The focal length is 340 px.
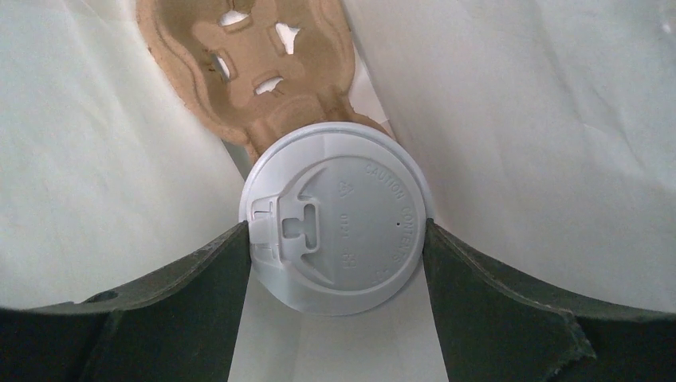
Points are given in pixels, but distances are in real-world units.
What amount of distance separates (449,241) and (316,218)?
55mm

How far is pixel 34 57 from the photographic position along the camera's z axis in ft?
0.616

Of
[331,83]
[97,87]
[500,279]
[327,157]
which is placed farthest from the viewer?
[97,87]

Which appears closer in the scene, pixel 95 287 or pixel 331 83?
pixel 331 83

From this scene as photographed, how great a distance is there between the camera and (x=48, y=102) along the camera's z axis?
7.62 inches

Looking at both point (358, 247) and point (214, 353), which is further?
point (358, 247)

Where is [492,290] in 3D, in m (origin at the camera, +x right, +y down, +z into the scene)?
(0.036, 0.024, 0.081)

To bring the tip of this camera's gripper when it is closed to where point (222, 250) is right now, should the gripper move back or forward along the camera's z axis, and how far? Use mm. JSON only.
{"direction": "back", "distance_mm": 41}

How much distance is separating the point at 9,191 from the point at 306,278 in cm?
17.7

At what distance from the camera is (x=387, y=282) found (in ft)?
0.486

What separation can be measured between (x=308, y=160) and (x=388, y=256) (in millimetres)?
53

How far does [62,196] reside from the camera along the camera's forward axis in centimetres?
20.3

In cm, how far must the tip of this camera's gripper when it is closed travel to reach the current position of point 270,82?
8.9

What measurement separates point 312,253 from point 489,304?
0.082m

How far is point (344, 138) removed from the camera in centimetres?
14.2

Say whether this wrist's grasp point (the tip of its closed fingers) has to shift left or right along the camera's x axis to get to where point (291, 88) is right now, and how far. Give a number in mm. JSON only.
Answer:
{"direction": "left", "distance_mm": 25}

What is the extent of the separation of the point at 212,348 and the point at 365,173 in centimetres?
8.5

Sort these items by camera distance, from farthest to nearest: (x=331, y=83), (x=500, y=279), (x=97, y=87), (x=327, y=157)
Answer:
1. (x=97, y=87)
2. (x=331, y=83)
3. (x=327, y=157)
4. (x=500, y=279)

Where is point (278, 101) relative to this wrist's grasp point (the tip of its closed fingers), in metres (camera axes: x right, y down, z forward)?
(-0.031, -0.064, 0.030)

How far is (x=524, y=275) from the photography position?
0.290 ft

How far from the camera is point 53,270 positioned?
204 millimetres

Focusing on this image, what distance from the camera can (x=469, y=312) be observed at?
9.5 cm

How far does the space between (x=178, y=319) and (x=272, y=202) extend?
71 mm

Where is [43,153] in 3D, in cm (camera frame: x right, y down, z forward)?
(-17.1, -2.1, 19.5)

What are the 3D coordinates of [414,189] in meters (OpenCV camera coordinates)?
(0.031, -0.001, 0.145)

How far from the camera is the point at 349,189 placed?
0.476ft

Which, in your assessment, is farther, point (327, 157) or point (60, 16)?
point (60, 16)
